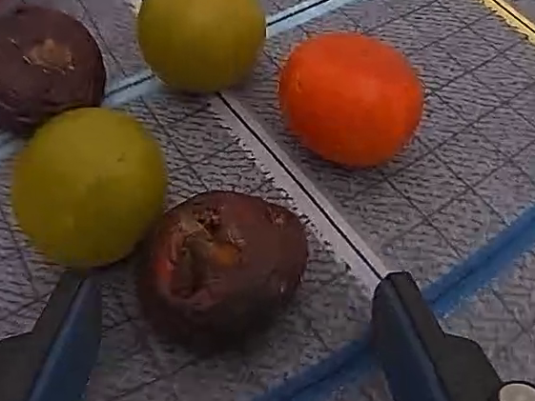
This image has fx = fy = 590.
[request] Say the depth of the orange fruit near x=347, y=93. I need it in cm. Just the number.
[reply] 13.8
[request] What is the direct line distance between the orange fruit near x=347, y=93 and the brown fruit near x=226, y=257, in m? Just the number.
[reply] 0.050
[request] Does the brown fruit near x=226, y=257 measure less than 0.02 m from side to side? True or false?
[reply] False
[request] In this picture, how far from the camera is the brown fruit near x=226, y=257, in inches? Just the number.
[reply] 4.6
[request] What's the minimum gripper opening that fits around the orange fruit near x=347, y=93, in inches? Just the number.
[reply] 1.4
